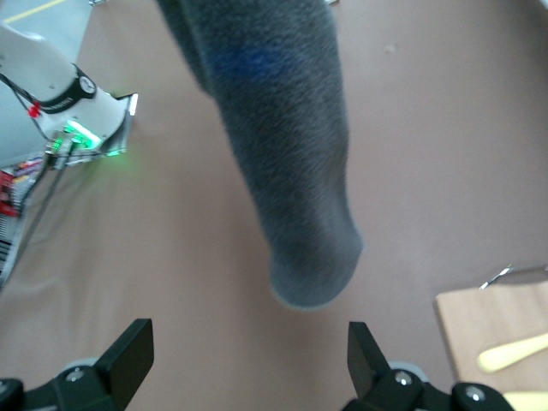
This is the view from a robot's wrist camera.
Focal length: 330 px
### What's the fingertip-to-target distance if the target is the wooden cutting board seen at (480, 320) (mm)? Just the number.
394

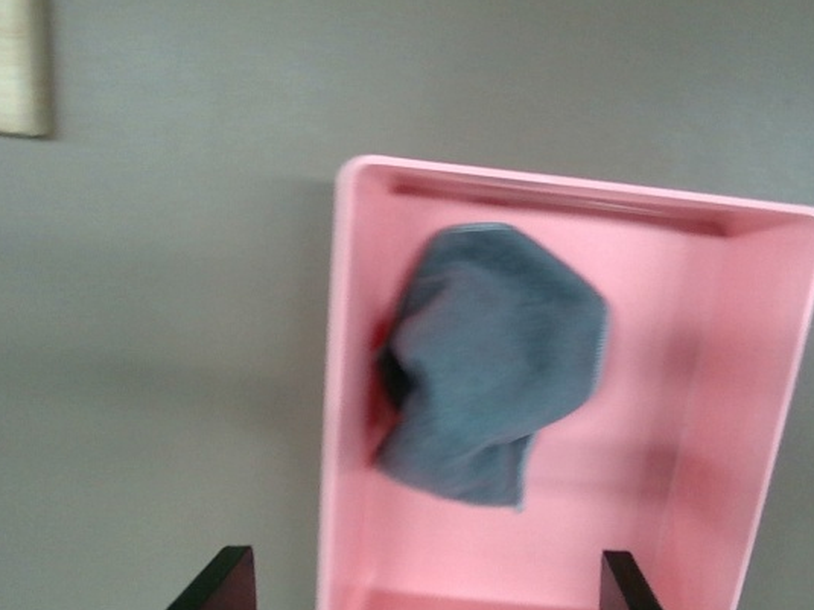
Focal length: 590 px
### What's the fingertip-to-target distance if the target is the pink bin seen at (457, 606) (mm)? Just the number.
306

